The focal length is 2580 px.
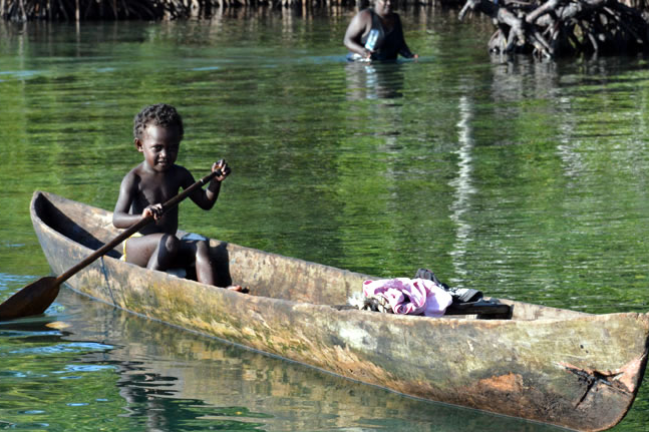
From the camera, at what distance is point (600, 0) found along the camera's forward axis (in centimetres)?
3639

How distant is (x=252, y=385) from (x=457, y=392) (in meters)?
1.42

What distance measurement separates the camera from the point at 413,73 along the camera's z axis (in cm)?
3278

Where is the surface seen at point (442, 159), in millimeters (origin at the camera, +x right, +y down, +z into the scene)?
(964, -458, 20980)

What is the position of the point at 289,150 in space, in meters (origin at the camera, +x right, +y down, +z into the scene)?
(-0.30, -0.56, 22.25)

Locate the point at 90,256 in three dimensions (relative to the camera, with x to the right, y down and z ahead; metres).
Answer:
(-1.18, 0.20, 12.99)

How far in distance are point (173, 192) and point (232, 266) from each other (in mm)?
536

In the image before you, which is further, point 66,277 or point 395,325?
point 66,277

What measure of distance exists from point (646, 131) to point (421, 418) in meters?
13.8

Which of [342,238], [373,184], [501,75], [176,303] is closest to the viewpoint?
[176,303]

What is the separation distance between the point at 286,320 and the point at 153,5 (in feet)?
155

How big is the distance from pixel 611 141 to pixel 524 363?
13.2 m

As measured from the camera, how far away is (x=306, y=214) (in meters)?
17.1

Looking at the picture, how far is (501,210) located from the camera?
17.0m

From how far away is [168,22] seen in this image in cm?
5459

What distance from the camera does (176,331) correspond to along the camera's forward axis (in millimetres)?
12652

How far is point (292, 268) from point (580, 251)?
8.03 feet

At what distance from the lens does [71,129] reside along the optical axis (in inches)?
985

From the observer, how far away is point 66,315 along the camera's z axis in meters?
13.3

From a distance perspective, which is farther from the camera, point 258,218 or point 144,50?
point 144,50

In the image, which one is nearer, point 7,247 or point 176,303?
point 176,303

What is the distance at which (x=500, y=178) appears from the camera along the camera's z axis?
63.3 ft

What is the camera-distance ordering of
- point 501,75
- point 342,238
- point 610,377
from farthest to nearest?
point 501,75, point 342,238, point 610,377
